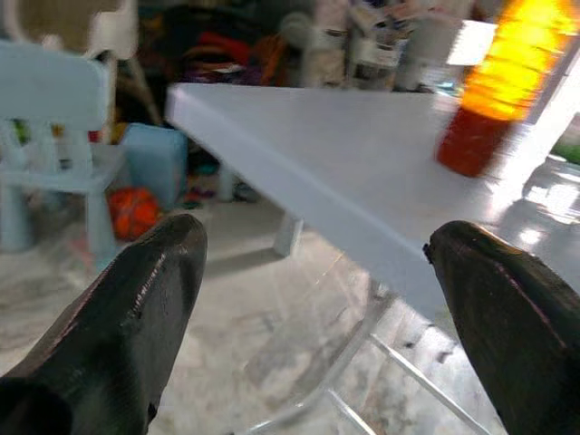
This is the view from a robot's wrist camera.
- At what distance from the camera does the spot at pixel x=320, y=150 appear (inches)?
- about 13.8 in
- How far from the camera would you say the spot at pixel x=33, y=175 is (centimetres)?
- about 104.5 cm
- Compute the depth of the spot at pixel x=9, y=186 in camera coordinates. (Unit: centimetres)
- about 105.3 cm
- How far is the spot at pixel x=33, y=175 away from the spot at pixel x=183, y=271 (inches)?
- about 47.4 in
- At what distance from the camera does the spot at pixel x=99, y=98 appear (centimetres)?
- about 93.1 cm
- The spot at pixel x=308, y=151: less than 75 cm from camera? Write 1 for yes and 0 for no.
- 1
